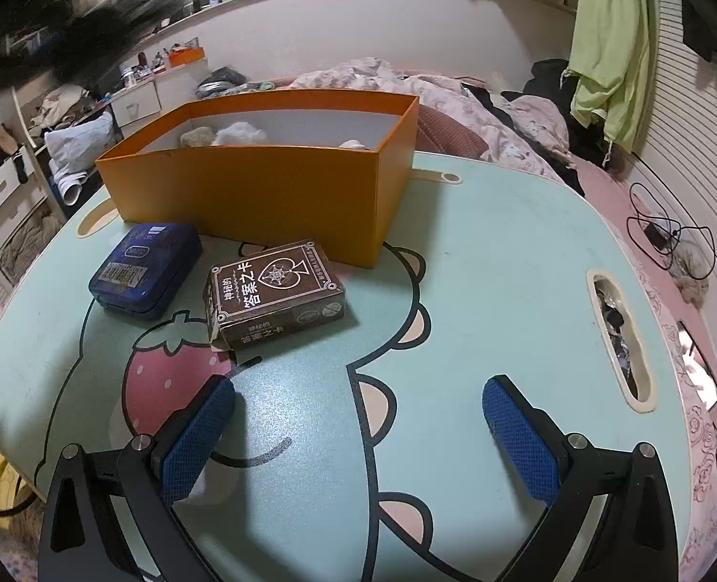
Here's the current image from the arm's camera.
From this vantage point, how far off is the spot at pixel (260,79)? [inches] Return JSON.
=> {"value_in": 45.2}
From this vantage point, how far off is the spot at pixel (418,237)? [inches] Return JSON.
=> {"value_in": 6.8}
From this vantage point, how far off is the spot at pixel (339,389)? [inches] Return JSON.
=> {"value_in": 4.4}
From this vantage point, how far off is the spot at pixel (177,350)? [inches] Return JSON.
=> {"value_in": 4.8}
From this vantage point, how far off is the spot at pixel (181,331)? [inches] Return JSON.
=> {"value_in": 5.1}
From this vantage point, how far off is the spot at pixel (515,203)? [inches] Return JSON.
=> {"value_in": 7.9}
